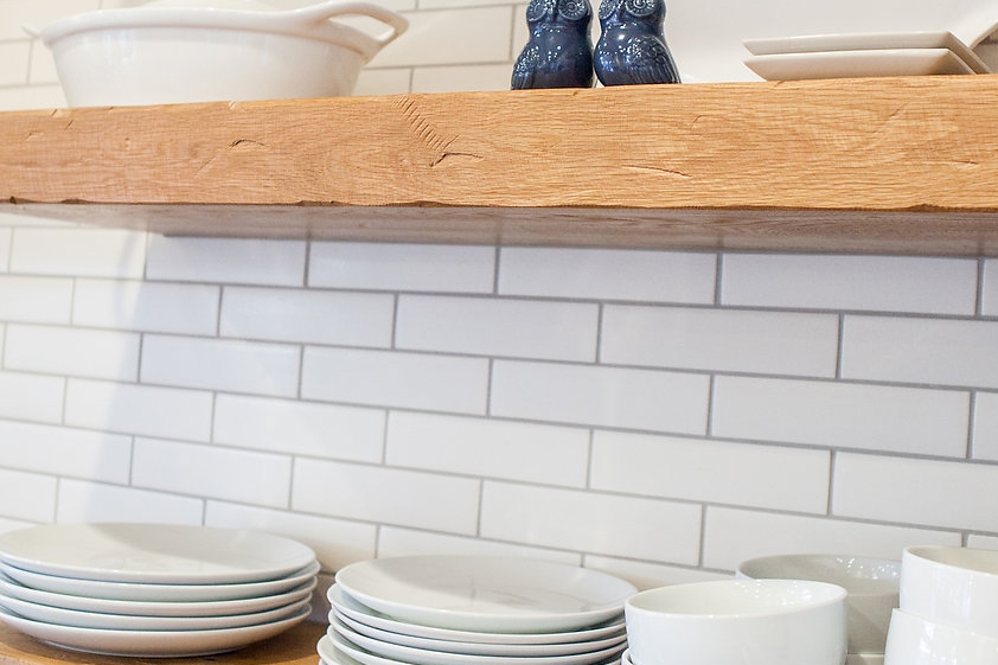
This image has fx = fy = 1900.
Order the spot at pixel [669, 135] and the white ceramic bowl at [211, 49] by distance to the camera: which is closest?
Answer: the spot at pixel [669, 135]
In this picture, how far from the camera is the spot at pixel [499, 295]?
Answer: 1.70 m
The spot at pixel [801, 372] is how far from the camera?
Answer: 1.55 m
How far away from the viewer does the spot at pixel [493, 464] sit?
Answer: 1.68 m
